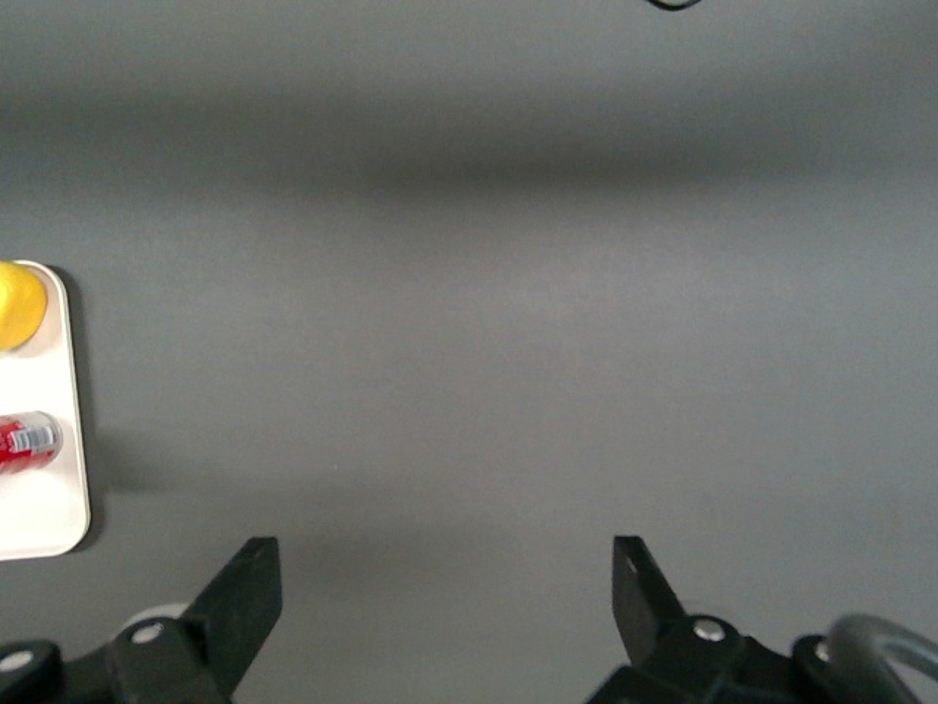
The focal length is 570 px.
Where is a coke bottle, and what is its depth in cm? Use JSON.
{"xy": [25, 442], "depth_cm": 46.3}
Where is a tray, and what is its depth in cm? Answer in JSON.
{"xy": [65, 499], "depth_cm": 50.4}
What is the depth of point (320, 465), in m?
0.509
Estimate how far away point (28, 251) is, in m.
0.500
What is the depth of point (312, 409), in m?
0.507
